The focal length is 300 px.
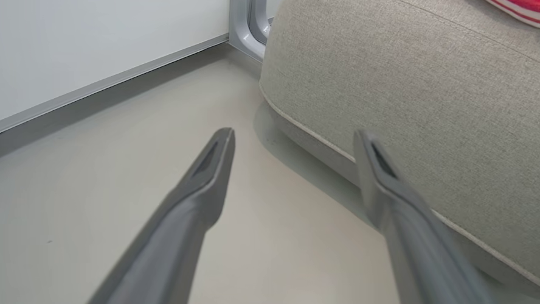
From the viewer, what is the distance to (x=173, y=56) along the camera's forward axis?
1.951 ft

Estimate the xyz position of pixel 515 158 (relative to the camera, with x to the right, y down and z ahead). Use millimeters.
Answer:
(249, 7, 285)

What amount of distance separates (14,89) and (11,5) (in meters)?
0.118

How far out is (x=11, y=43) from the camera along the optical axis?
37.2 centimetres

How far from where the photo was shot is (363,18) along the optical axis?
1.050 feet

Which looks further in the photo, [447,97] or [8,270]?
[8,270]

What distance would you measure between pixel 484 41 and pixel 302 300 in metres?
0.377

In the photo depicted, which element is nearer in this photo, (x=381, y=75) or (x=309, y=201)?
(x=381, y=75)

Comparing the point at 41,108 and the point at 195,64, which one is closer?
the point at 41,108

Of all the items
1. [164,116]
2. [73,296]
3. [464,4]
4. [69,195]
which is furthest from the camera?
[164,116]

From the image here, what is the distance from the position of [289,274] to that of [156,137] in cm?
32.6

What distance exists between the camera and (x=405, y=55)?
12.05 inches

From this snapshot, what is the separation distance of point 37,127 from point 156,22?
0.904 ft

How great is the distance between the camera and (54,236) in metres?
0.414

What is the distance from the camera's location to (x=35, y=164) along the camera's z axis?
1.560ft

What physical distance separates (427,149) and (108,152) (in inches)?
19.15

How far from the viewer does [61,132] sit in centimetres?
52.1

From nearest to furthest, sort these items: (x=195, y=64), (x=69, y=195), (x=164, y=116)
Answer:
(x=69, y=195), (x=164, y=116), (x=195, y=64)

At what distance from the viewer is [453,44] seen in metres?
0.283

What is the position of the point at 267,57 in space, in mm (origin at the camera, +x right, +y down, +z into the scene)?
(-4, -145, 445)

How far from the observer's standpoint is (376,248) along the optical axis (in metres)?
0.473

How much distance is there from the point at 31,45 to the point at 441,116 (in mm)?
526

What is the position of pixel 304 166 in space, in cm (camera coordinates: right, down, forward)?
(6.6, 2.5, 55.6)
